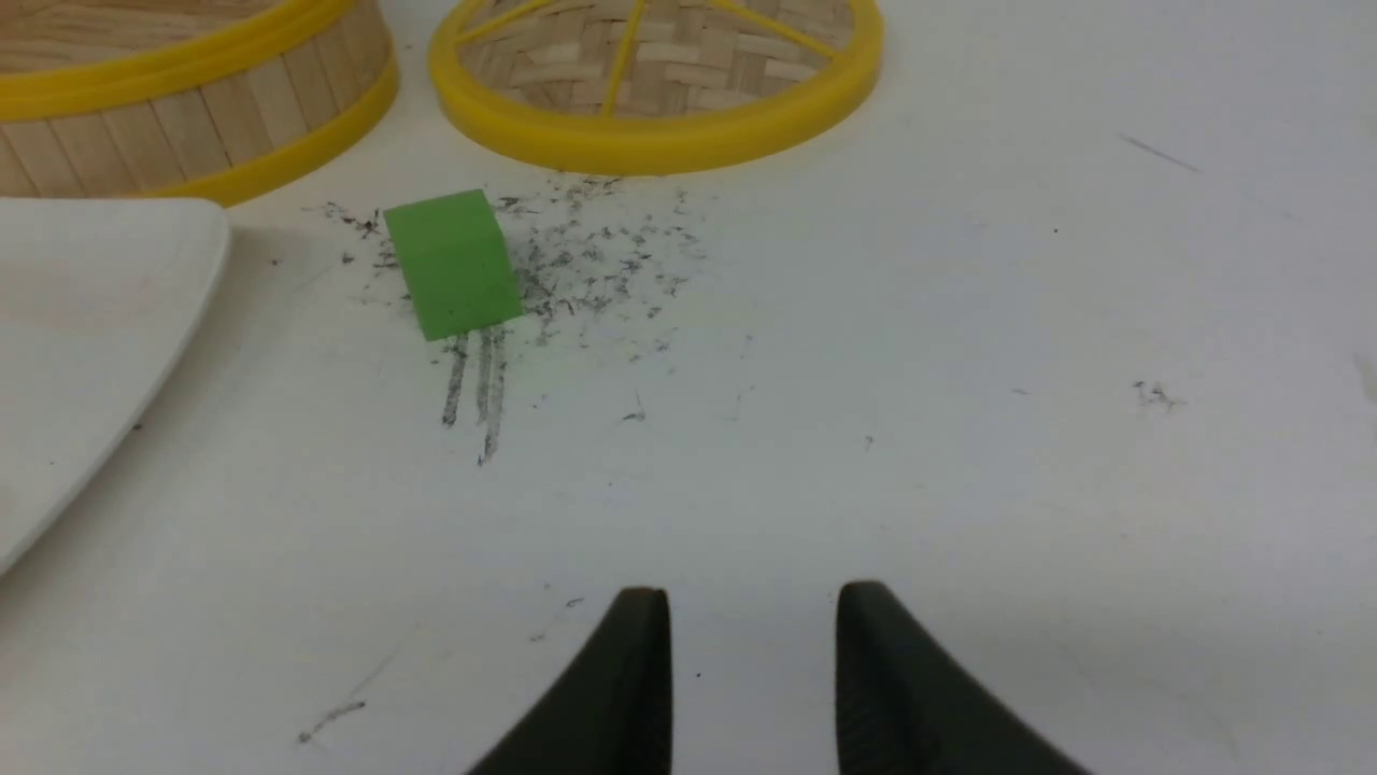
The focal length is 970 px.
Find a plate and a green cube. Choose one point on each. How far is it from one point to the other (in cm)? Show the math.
Plate: pixel (96, 323), depth ≈ 34.5 cm
Green cube: pixel (451, 262), depth ≈ 32.4 cm
Gap in the image plane ≈ 13.1 cm
Depth gap = 34.5 − 32.4 = 2.1 cm
Distance = √(gap in the image plane² + depth gap²) = √(13.1² + 2.1²) = 13.3 cm
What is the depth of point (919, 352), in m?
0.32
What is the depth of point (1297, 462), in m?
0.28
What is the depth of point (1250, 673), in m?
0.23
